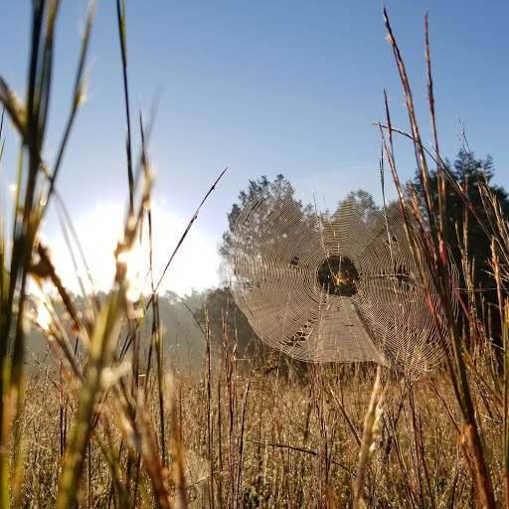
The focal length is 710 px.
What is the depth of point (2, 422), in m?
0.899
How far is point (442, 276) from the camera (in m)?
0.977
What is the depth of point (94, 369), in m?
0.884
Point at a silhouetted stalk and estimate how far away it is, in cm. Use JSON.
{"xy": [439, 278], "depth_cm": 98.2}
